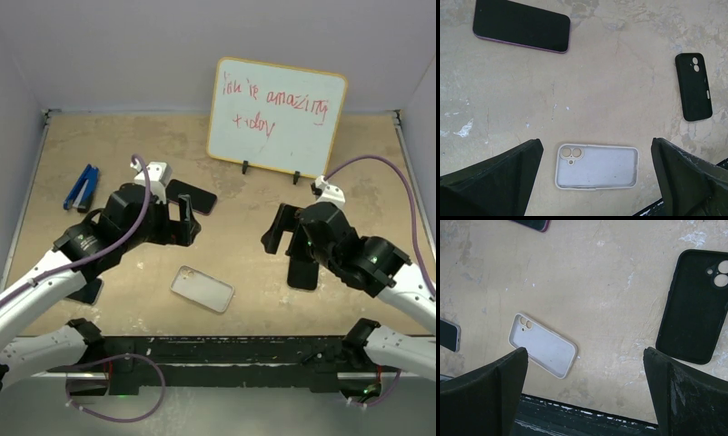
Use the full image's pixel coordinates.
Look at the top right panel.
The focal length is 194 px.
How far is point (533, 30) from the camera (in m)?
0.324
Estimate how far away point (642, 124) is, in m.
0.385
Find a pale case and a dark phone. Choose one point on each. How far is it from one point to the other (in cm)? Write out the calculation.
Pale case: at (597, 167), depth: about 34.6 cm
Dark phone: at (521, 25), depth: about 31.8 cm
Gap across the image: about 27.2 cm
Depth gap = 34.6 - 31.8 = 2.8 cm
Total distance = sqrt(gap across the image^2 + depth gap^2) = sqrt(27.2^2 + 2.8^2) = 27.3 cm
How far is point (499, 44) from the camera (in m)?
0.310
